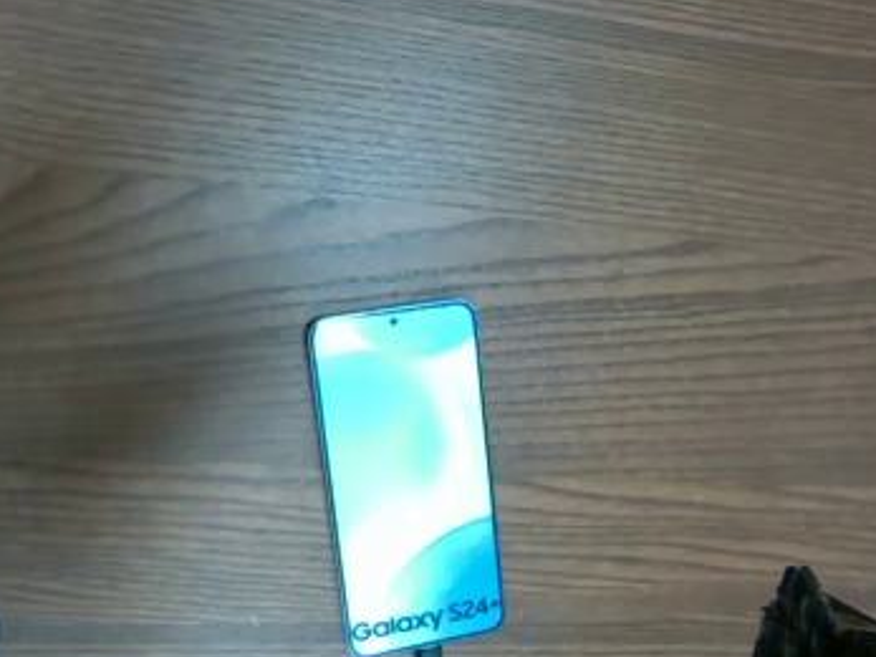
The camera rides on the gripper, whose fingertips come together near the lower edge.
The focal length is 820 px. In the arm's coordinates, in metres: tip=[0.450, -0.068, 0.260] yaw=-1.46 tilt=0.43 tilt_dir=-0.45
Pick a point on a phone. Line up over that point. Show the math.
Phone: pixel (395, 357)
Where the gripper would land: (231, 353)
Error right in the image: about 0.070 m
Error up in the image: about -0.002 m
Image right, in the arm's axes = (cos(yaw), sin(yaw)) = (cos(-1.46), sin(-1.46)) = (0.111, -0.994)
Image up, in the arm's axes = (-sin(yaw), cos(yaw)) = (0.994, 0.111)
Move = error right * image right + error up * image up = 0.070 * (0.111, -0.994) + (-0.002) * (0.994, 0.111) = (0.006, -0.070) m
Goal = tip + move = (0.450, -0.068) + (0.006, -0.070) = (0.456, -0.138) m
Length of the move = sqrt(0.006^2 + (-0.070)^2) = 0.070 m
Lined up to begin with (within 0.02 m)? 0.070 >= 0.02, so no
